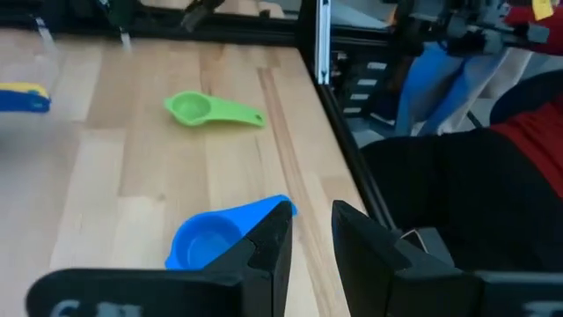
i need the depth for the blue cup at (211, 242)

11.4 inches

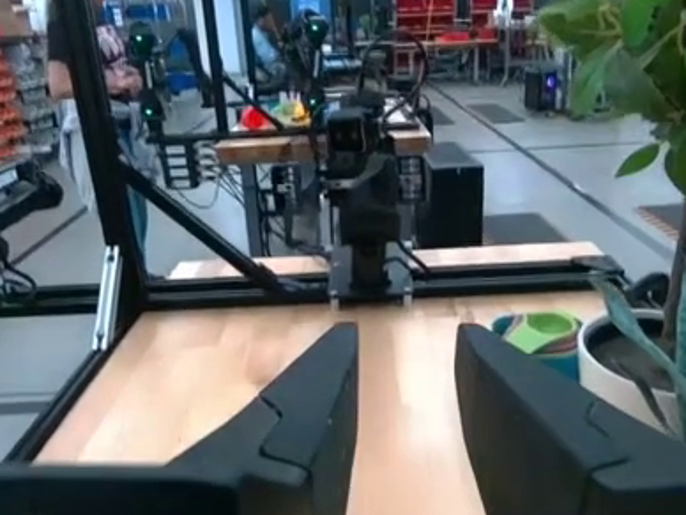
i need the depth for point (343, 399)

2.9 inches

